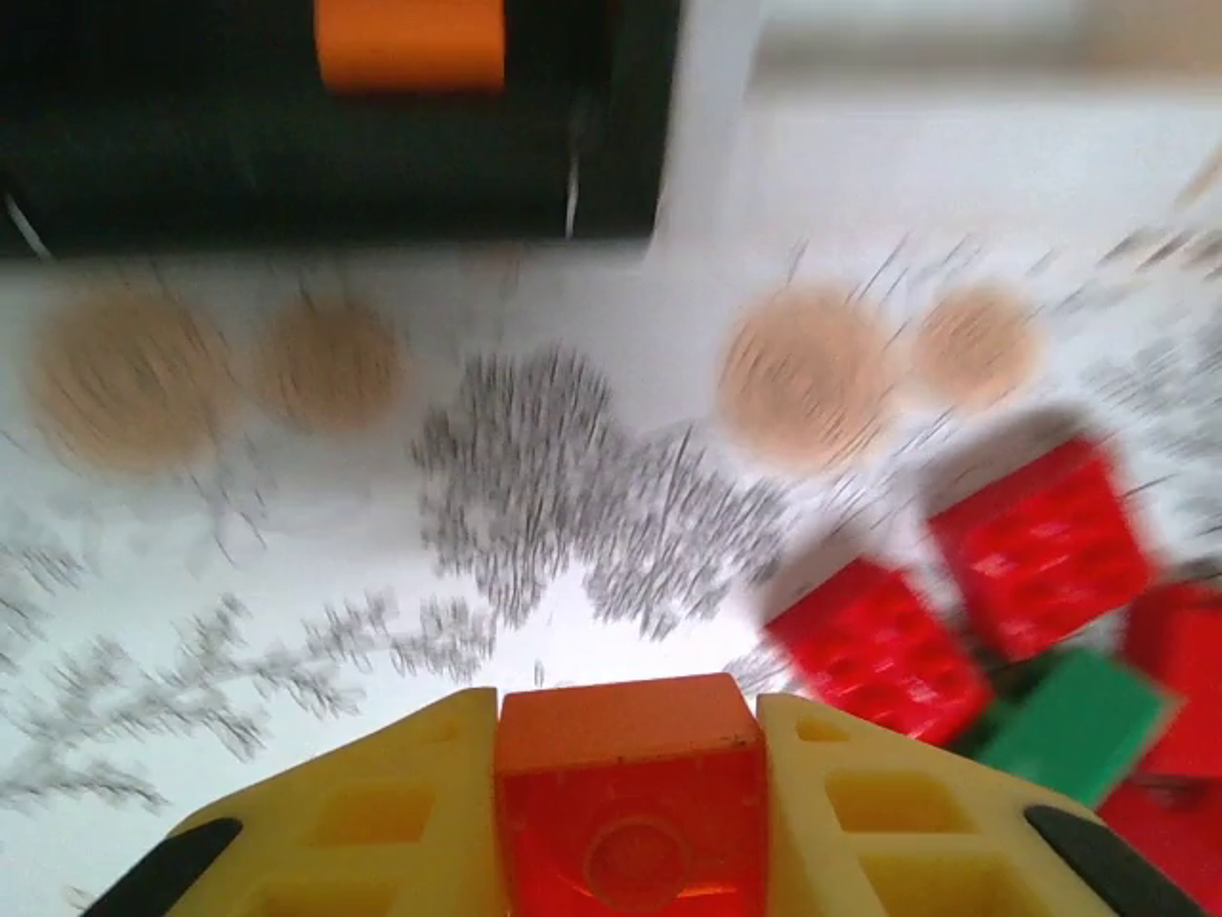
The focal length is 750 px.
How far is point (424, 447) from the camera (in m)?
0.162
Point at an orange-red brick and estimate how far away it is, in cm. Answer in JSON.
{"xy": [631, 793], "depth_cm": 7.4}
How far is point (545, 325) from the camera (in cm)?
16.4
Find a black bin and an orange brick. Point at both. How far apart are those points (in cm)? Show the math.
Black bin: at (191, 172), depth ≈ 11.7 cm
Orange brick: at (411, 37), depth ≈ 12.7 cm
Gap in the image plane ≈ 4.2 cm
Depth gap = 12.7 − 11.7 = 1.0 cm
Straight-line distance = √(gap in the image plane² + depth gap²) = √(4.2² + 1.0²) = 4.3 cm
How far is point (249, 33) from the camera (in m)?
0.145
